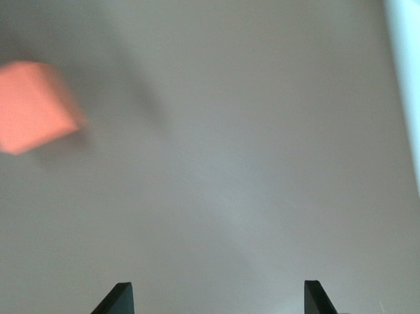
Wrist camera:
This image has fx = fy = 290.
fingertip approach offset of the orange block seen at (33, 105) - 11.7 cm
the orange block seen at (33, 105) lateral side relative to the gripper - Left
